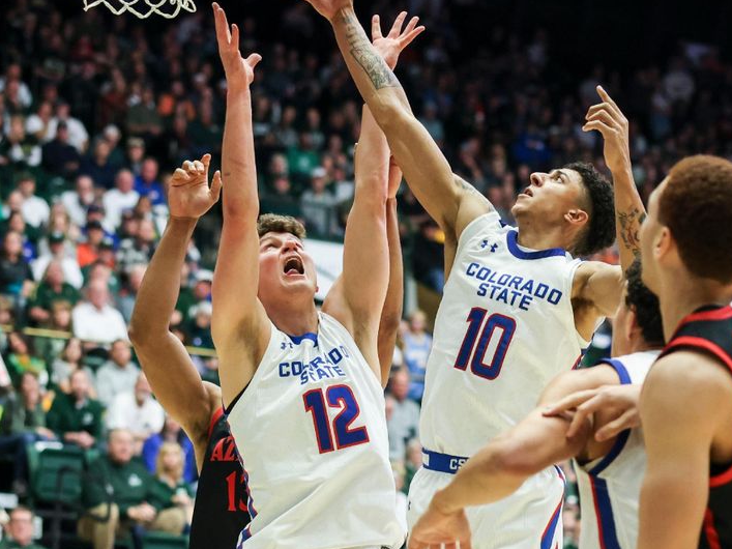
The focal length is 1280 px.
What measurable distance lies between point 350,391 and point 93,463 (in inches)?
267

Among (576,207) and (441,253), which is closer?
(576,207)

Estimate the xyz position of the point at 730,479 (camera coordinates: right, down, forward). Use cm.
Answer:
(90, 50, 315)

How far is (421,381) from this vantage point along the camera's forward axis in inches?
571

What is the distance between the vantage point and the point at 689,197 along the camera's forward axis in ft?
10.6

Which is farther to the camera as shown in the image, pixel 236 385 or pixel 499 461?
pixel 236 385

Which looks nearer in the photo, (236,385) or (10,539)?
(236,385)

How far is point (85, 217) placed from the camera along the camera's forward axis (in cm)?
1457

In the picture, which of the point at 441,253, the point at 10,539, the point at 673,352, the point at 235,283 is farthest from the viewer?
the point at 441,253

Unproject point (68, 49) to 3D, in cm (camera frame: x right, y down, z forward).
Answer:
(-416, -315, 1785)

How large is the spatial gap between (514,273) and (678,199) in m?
2.19

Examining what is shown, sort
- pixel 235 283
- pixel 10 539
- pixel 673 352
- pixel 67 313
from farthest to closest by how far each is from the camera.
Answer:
1. pixel 67 313
2. pixel 10 539
3. pixel 235 283
4. pixel 673 352

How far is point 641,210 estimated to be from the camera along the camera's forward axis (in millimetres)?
5182

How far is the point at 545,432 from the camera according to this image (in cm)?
342

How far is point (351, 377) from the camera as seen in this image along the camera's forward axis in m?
5.01

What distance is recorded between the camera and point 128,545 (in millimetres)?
10953

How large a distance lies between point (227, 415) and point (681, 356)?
2344 mm

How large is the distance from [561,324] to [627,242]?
0.45m

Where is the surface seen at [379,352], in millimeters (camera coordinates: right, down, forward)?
(63, 365, 5955)

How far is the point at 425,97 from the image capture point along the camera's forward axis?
71.6ft

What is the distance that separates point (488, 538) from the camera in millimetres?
5172

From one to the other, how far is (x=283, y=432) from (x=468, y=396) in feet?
2.80

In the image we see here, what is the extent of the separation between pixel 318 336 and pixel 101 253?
900 cm
